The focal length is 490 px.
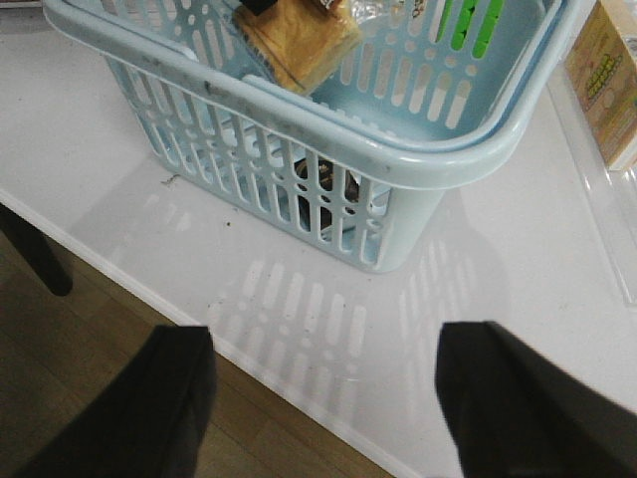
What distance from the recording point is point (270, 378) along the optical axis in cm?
36.3

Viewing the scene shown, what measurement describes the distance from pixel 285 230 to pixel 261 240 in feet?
0.075

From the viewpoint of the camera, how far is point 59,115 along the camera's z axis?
498 millimetres

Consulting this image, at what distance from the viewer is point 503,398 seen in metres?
0.084

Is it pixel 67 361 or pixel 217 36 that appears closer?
pixel 217 36

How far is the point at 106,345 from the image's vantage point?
3.922 ft

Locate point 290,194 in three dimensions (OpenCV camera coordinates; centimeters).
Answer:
(-1.9, -2.4, 36.2)

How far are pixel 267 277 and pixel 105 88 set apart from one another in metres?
0.286

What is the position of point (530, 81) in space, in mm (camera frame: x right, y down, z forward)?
(117, -80, 270)

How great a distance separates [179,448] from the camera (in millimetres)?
81

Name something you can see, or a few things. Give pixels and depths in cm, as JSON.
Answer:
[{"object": "basket", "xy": [398, 160], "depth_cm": 23.7}]

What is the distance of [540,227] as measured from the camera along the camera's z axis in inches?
17.34

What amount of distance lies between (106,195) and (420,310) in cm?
29.5

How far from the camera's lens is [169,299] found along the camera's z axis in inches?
15.55

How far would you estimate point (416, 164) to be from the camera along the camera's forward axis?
23.7 centimetres

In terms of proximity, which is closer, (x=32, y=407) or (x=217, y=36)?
(x=217, y=36)

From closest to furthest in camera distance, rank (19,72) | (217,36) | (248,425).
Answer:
(217,36) < (19,72) < (248,425)

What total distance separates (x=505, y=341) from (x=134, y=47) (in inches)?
10.26
